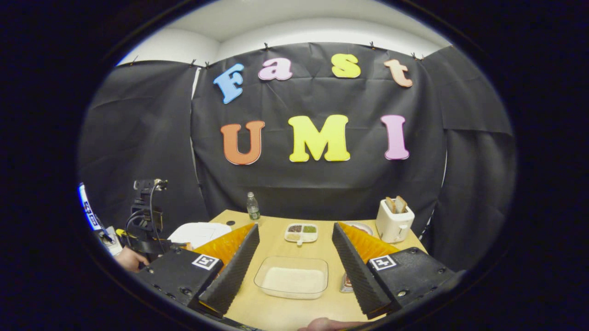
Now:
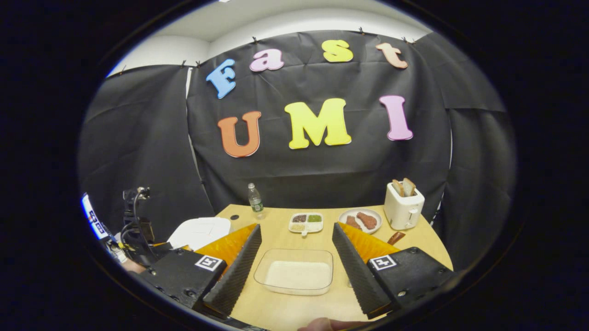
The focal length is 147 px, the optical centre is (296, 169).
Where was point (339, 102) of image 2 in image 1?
[342, 119]
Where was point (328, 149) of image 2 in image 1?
[327, 164]
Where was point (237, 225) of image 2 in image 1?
[234, 227]
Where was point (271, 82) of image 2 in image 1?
[277, 93]
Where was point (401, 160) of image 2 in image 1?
[395, 179]
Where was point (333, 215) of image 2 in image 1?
[327, 227]
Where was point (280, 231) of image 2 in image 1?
[276, 239]
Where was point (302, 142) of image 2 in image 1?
[302, 156]
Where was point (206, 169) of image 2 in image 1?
[205, 173]
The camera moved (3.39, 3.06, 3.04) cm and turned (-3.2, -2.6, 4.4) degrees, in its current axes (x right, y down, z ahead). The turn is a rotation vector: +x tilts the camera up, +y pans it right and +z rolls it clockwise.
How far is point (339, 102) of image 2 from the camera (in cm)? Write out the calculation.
Match in image 1: (342, 119)
Lens distortion: too large to triangulate
Estimated depth ~ 72.2 cm
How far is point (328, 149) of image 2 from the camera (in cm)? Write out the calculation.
Match in image 1: (327, 164)
Lens distortion: small
Corrected for the turn = (327, 164) rotated by (3.2, 2.6, -4.4) degrees = (333, 153)
Disparity in x = 333 - 328 = 5 px, too small to triangulate
Estimated depth ~ 79.0 cm
